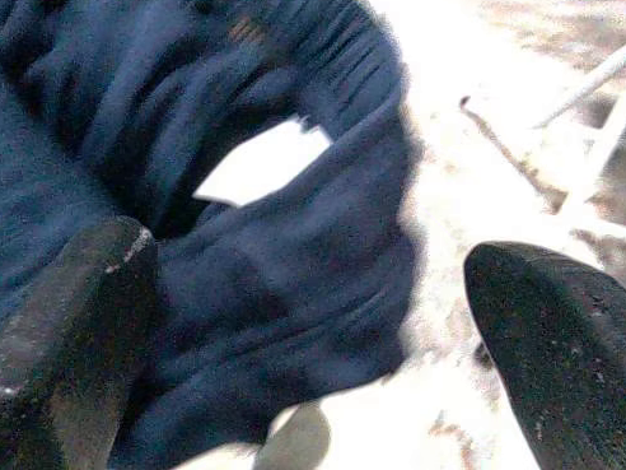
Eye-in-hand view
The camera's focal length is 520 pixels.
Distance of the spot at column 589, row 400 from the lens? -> 6.7 cm.
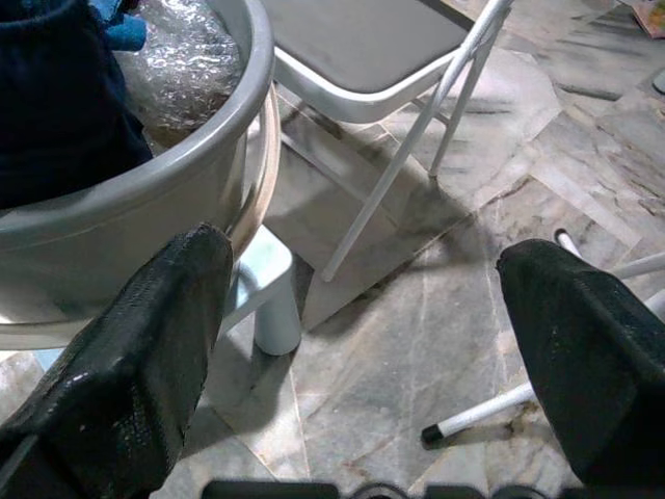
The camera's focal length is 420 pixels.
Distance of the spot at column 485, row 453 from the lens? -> 68.7 cm.
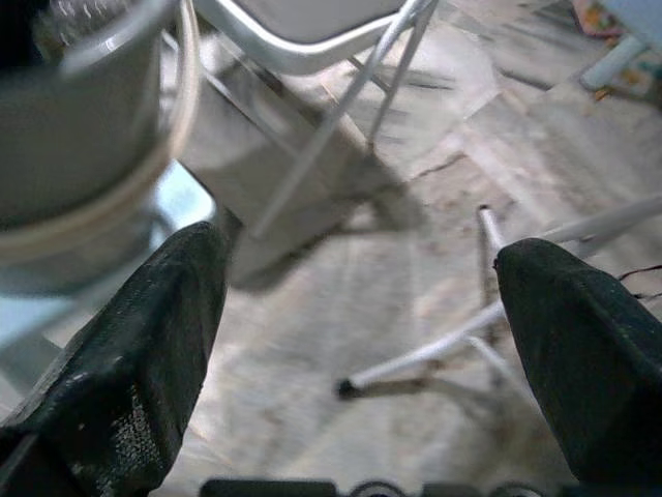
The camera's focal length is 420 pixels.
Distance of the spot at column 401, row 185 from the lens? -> 94.7 cm.
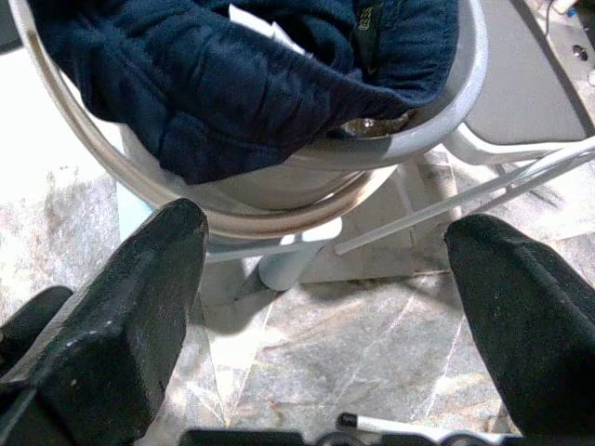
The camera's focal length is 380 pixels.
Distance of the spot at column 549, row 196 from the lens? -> 107.2 cm.
